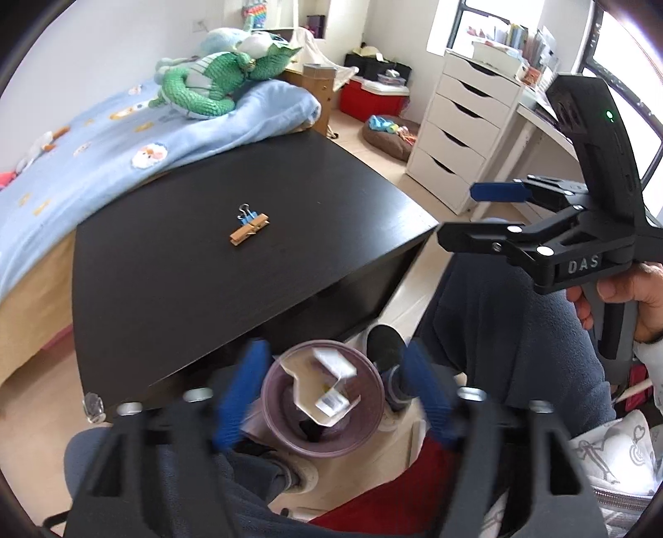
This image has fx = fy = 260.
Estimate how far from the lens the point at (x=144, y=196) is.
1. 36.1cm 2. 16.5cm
1
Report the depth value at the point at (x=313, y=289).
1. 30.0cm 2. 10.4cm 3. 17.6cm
1
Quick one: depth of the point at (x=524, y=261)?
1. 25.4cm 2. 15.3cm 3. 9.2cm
3
